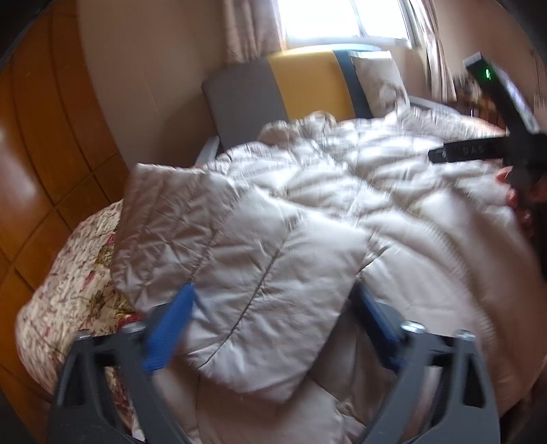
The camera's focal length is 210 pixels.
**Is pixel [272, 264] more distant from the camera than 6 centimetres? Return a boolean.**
true

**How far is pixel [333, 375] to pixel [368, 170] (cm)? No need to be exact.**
22 centimetres

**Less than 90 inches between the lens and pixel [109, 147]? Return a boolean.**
true

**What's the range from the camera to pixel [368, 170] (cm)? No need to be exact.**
23 centimetres

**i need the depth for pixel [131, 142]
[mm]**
1160 millimetres

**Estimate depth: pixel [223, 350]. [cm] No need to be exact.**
9 centimetres

